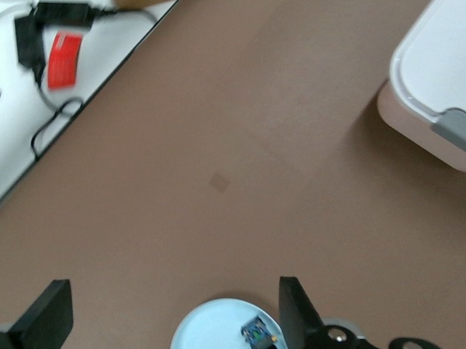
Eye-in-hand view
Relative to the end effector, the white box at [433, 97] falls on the right.
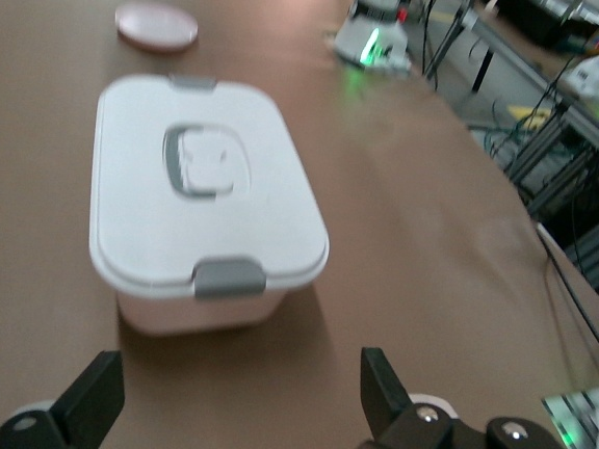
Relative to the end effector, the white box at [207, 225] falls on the left.
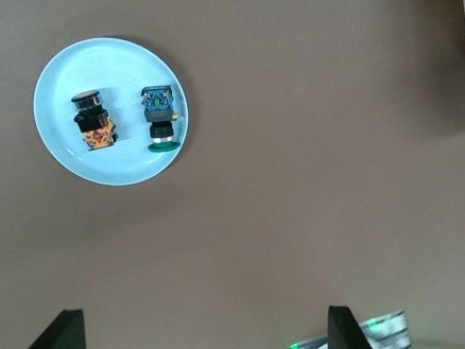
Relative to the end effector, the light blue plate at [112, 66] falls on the left.
